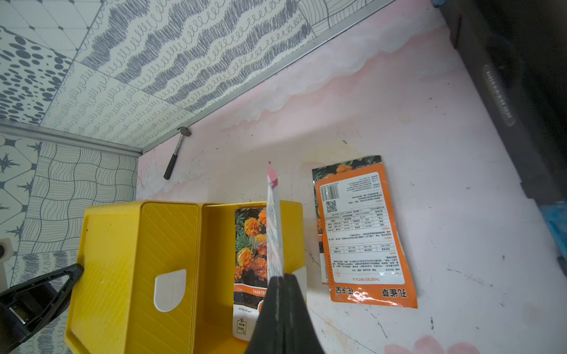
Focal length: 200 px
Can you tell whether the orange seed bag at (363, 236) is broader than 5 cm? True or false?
True

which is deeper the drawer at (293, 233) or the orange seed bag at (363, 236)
The orange seed bag

